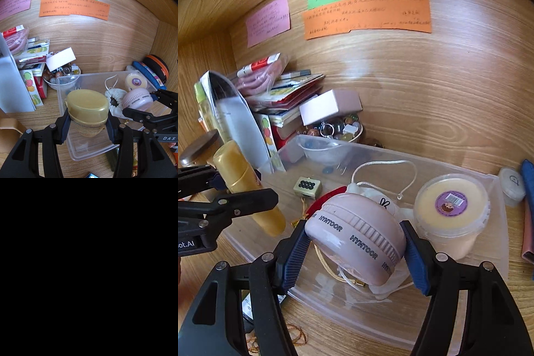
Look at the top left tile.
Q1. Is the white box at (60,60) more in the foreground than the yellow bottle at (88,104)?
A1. no

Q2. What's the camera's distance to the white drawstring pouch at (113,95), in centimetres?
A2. 18.0

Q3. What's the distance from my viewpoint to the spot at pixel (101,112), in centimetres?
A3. 9.3

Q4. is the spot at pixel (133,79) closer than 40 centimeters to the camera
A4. yes

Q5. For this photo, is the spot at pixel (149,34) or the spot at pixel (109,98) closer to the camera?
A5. spot at pixel (109,98)

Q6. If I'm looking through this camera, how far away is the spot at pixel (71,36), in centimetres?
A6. 21.3

